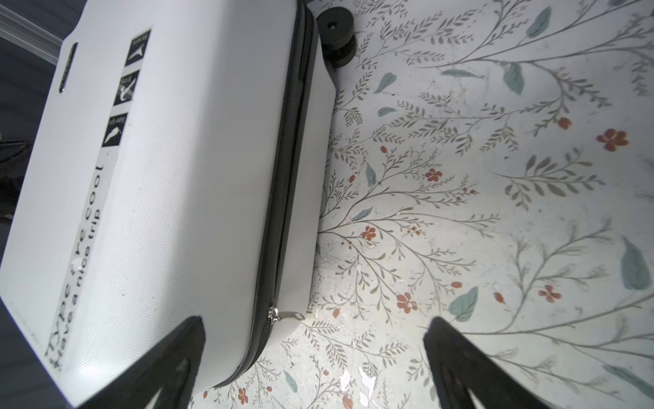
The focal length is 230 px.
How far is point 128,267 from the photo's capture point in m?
0.122

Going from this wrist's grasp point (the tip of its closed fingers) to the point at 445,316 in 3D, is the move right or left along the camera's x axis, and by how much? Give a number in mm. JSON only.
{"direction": "right", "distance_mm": 122}

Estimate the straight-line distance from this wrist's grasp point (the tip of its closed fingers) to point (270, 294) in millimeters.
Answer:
100

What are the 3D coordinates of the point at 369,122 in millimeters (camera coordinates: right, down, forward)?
(70, -93, 296)

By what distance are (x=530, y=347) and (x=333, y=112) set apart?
307 millimetres

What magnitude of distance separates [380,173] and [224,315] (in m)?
0.210

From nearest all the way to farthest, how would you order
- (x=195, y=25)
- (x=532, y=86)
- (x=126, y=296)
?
(x=126, y=296) → (x=195, y=25) → (x=532, y=86)

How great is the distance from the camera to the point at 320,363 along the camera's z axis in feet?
0.862

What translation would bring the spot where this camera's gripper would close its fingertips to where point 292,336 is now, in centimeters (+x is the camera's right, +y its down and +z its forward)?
(-2.8, 11.0, 19.3)

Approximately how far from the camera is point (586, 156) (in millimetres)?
187

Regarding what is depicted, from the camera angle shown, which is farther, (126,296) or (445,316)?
(445,316)

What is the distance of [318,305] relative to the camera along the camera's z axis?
10.99 inches

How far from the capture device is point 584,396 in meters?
0.162

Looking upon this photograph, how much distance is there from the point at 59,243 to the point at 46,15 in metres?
0.682

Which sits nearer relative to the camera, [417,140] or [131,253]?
[131,253]

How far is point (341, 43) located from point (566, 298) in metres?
0.334

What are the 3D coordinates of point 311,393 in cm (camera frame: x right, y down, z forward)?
(-0.4, 20.6, 26.0)

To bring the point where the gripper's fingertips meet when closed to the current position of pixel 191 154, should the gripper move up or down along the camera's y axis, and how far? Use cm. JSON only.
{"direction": "up", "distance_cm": 7.5}

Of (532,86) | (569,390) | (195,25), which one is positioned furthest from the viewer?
(532,86)

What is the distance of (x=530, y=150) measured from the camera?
206 millimetres

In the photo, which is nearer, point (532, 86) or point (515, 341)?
point (515, 341)

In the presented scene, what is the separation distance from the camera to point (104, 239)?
0.128 meters

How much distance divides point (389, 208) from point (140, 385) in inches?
9.48

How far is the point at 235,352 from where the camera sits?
0.164m

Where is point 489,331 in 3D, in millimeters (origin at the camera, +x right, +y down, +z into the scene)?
(148, 105, 195)

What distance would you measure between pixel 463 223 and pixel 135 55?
0.973 ft

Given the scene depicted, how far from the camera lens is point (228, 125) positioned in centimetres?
14.9
